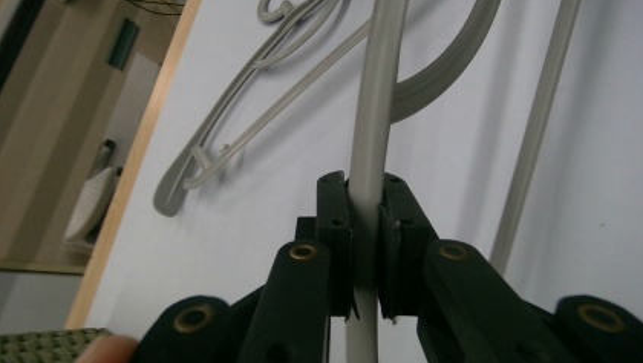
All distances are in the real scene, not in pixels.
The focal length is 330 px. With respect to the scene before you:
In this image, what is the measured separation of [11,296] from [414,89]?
1479 millimetres

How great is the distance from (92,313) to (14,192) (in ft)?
3.45

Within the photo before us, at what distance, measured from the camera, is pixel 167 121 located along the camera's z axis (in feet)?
1.34

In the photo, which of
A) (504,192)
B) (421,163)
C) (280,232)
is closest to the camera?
(504,192)

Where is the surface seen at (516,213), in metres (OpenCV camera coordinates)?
(0.101, 0.017, 0.171)

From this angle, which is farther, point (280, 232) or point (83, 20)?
point (83, 20)

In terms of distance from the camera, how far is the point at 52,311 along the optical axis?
1.16 metres

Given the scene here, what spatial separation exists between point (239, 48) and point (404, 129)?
0.774ft

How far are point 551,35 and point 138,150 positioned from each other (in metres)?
0.48

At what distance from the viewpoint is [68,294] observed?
1.20 m

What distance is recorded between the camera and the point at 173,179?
0.33 metres

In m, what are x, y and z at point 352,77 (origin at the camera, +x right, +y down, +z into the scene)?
(0.025, -0.082, 0.261)

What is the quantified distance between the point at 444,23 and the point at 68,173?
142.3cm

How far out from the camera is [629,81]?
6.31 inches

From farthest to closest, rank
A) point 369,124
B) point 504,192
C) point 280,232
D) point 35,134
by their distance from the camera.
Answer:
point 35,134, point 280,232, point 504,192, point 369,124

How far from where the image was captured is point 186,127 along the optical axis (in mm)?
381

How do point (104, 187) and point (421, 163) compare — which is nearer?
point (421, 163)

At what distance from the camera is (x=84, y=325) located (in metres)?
0.39

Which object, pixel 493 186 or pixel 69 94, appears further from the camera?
pixel 69 94

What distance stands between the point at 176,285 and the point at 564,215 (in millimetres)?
303

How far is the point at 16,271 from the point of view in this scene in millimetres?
1092

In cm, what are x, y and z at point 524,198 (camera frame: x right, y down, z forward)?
(10.5, 0.9, 17.1)

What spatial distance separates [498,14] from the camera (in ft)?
0.68
